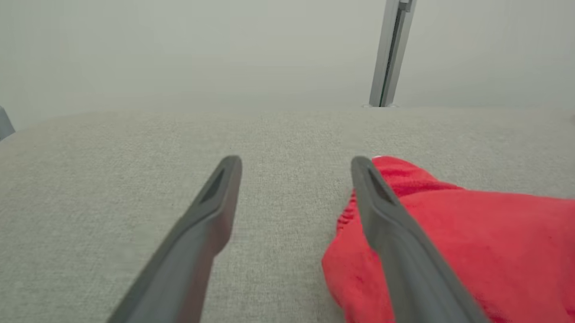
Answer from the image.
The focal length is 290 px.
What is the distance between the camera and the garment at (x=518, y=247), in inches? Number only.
6
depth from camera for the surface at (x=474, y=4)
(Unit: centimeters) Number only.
62
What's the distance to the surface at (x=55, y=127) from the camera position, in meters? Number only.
0.42
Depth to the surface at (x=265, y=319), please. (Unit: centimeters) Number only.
18
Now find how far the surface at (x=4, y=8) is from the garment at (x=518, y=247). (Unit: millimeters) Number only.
971
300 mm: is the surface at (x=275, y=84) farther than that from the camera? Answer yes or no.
Yes
